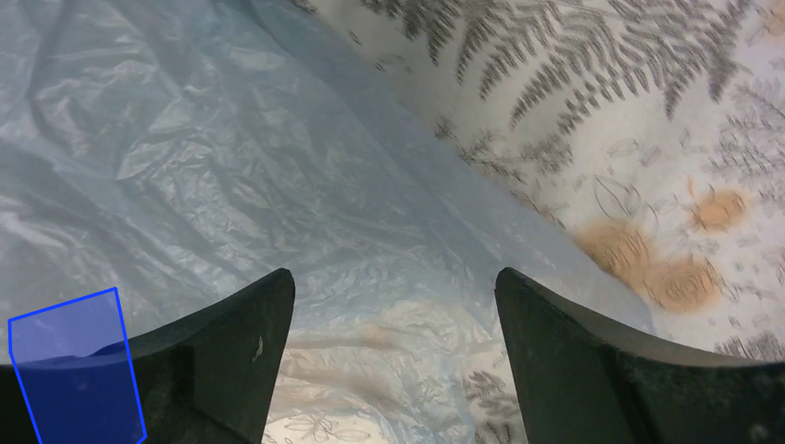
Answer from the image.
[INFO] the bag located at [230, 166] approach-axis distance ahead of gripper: 61 mm
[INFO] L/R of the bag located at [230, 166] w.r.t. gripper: Left
